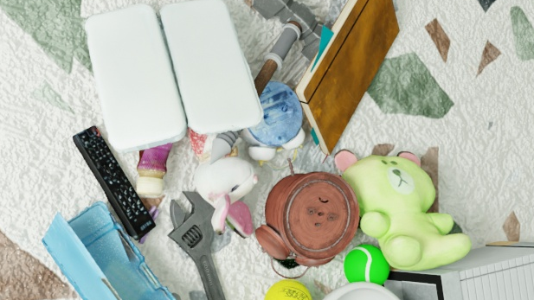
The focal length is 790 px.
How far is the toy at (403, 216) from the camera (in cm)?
111.4
